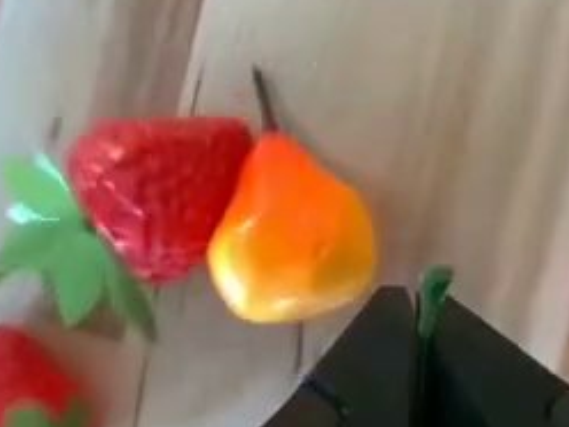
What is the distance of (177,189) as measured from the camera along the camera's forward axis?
130 millimetres

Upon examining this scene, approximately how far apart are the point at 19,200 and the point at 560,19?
4.44 inches

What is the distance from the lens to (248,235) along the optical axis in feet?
0.414

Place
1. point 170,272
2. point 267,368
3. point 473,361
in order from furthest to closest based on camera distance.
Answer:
point 267,368, point 170,272, point 473,361

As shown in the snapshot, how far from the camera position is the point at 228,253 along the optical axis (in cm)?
12.8

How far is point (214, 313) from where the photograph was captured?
0.512 feet

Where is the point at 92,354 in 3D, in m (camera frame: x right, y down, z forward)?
(-0.041, 0.030, 0.162)

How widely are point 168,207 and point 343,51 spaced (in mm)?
48

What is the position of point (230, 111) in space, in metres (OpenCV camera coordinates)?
(-0.011, -0.021, 0.152)

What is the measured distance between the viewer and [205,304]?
156 millimetres

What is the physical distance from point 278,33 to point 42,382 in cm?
8.4

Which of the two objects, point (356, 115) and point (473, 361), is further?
point (356, 115)

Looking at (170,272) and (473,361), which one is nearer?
(473,361)

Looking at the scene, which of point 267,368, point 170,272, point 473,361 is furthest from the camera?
point 267,368

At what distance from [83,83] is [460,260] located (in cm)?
8.6

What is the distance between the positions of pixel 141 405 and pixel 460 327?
0.092 metres

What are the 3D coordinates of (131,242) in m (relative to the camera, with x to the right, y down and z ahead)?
(-0.026, 0.005, 0.131)

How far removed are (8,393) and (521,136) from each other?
0.361 feet

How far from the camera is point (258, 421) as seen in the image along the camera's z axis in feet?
0.512

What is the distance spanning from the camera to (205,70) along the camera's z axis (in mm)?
153

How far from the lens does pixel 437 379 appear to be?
0.083 meters

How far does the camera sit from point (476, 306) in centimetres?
14.5

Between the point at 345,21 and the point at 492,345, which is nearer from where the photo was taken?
the point at 492,345
